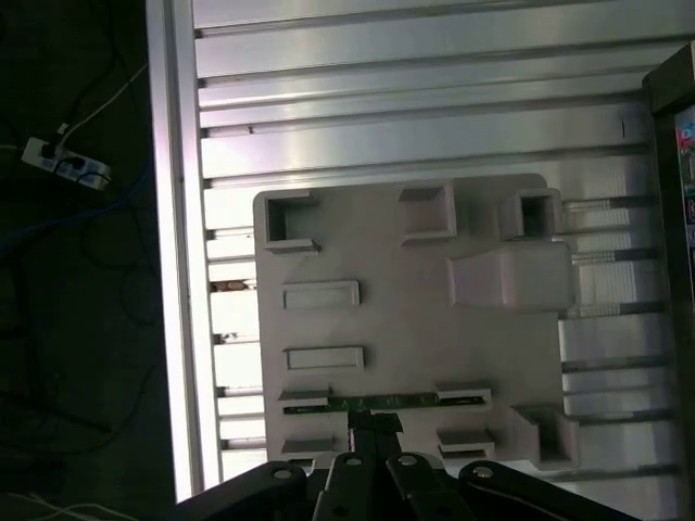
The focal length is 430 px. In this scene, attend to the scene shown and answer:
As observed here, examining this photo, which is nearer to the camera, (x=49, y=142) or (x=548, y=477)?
(x=548, y=477)

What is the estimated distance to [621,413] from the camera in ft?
1.03

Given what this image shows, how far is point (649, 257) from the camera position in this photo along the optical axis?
316mm

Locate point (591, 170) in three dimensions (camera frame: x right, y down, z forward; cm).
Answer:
(18.4, -7.2, 32.0)

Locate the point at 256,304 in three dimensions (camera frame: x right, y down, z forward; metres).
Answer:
(-0.067, 0.028, 0.326)

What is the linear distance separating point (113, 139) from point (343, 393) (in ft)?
3.82

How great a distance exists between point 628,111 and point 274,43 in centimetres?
27.4

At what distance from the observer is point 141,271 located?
1.16m

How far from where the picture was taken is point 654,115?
302 mm

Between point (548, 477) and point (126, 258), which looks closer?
point (548, 477)

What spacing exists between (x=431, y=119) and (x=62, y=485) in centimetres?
136.3

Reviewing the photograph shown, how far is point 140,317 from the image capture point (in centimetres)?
115.2

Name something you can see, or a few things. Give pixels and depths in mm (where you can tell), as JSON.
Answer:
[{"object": "tray", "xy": [413, 327], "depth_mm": 313}, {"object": "stick", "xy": [344, 404]}]

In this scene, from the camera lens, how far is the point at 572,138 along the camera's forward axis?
321mm

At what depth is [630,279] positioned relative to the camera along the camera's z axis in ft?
1.04

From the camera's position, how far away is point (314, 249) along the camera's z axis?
300 mm

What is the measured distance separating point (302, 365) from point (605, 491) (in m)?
0.24

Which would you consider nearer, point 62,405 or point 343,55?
point 343,55
